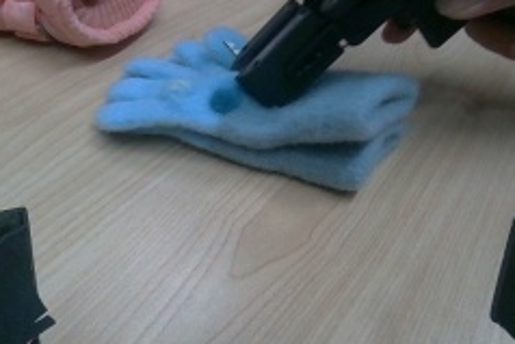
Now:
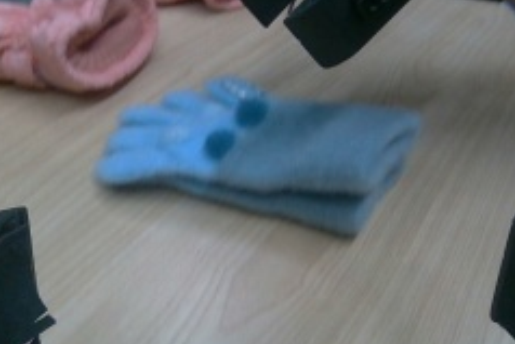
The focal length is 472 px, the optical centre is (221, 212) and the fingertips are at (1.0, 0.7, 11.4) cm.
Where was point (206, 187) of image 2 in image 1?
[209, 140]
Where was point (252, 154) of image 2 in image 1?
[257, 111]
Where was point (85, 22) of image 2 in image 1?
out of view
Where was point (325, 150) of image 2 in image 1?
[324, 103]
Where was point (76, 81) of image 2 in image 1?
[81, 33]
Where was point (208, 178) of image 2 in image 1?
[210, 132]
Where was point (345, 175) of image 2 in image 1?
[343, 121]
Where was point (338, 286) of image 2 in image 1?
[346, 242]
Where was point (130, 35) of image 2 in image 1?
out of view
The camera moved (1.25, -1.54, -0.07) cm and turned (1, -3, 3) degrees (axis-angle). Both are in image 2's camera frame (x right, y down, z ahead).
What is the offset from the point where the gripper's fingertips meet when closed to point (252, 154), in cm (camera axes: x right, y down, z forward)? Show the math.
Same point in image 1: (257, 111)
Lens distortion: small
Without the rotation = (257, 111) rotated by (-1, 3, -3) degrees = (277, 117)
Shift in y = 117 - 154 = -37 px
Pixels from centre = 117 - 212 = -95 px
Depth = (focal length * move down - pixels from centre * move ahead) / shift = (472 * (-1.54) - (-95) * (-0.07)) / (-37) = (-726.88 - 6.65) / (-37) = -733.53 / (-37) = 19.8 cm
Right of the camera = (x - centre x) * depth / focal length = (252 - 221) * 19.8 / 472 = 1.3 cm
Down from the camera = (y - centre y) * depth / focal length = (154 - 212) * 19.8 / 472 = -2.4 cm
Offset = (right, down, depth) - fingertips = (1.3, -2.4, 19.8) - (1.0, 0.7, 11.4) = (0.3, -3.1, 8.4) cm
Between the fingers? no
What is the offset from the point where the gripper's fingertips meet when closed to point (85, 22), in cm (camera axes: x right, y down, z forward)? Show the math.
Same point in image 1: out of view, so can't triangulate
Depth by eye: about 25.3 cm
Right of the camera = (x - centre x) * depth / focal length = (85 - 221) * 25.3 / 472 = -7.3 cm
Down from the camera = (y - centre y) * depth / focal length = (22 - 212) * 25.3 / 472 = -10.2 cm
Offset = (right, down, depth) - fingertips = (-7.3, -10.2, 25.3) - (1.0, 0.7, 11.4) = (-8.3, -10.9, 13.9) cm
Between the fingers? no
